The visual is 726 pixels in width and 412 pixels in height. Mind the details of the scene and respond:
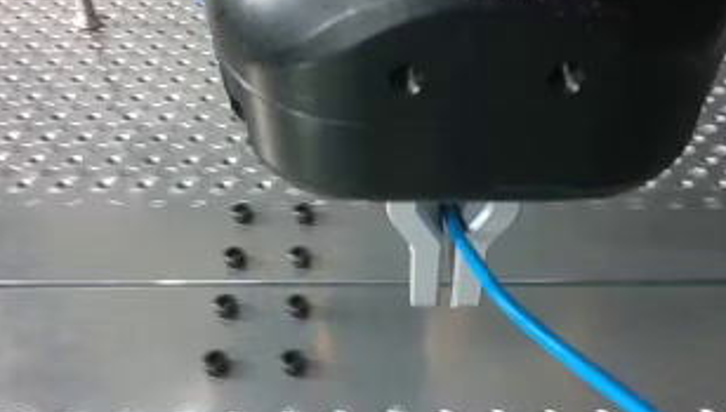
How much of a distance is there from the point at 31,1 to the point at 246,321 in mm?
349

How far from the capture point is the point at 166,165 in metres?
0.39

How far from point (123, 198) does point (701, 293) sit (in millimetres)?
278

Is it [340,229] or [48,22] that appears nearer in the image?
[340,229]

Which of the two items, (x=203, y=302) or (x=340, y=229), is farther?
(x=340, y=229)

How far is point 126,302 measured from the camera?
31.1 cm

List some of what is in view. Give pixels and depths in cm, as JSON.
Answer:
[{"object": "table", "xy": [62, 361], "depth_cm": 28.8}]

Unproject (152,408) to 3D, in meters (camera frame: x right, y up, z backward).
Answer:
(-0.080, -0.077, -0.271)

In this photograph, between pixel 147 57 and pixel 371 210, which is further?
pixel 147 57

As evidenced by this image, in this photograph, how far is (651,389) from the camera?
27.5cm

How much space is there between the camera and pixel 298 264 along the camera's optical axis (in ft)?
1.07

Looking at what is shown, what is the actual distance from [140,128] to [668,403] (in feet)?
1.00

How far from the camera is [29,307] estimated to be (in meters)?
0.31

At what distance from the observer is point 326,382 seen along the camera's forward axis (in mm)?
279

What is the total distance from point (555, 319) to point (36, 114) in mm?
309

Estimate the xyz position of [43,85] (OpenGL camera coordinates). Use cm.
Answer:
(-19.0, 7.1, -44.4)

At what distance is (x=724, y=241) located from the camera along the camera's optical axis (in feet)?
1.11

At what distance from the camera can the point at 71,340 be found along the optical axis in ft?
0.97
